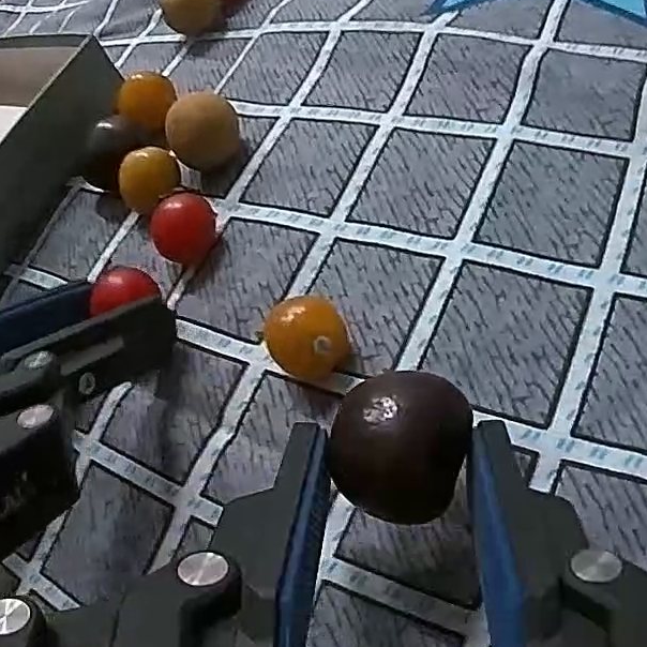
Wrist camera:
To fit around the yellow tomato, the fingers should spread 1.9 centimetres.
The estimated depth of the yellow tomato from the camera is 15.3 centimetres.
Judging by eye, the dark plum is 11.2 centimetres from the camera.
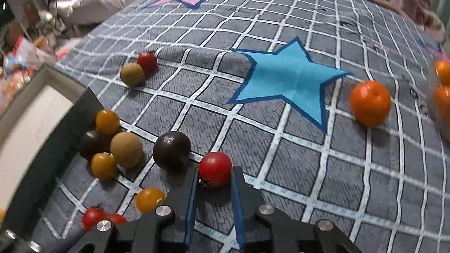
To fit around the red tomato, the fingers should spread 2.0 centimetres.
The estimated depth of the cloth from the camera is 11.3 centimetres.
Judging by eye, the red tomato is 11.5 centimetres from the camera.
